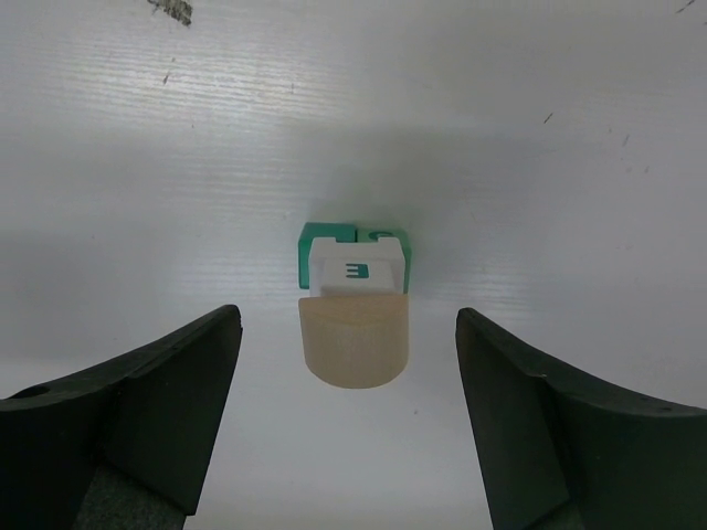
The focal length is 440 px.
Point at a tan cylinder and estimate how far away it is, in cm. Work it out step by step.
Location: (355, 336)
Edge pixels: (303, 341), (408, 341)
Apparent span = 408 - 303 = 105 px
Actual span ≈ 4.1 cm
Depth = focal length · actual span / apparent span = 440 · 4.1 / 105 = 17.2 cm
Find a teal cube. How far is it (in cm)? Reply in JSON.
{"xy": [345, 232], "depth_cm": 24.4}
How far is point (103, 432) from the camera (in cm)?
7.3
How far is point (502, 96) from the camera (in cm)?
22.8
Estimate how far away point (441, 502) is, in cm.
34.7
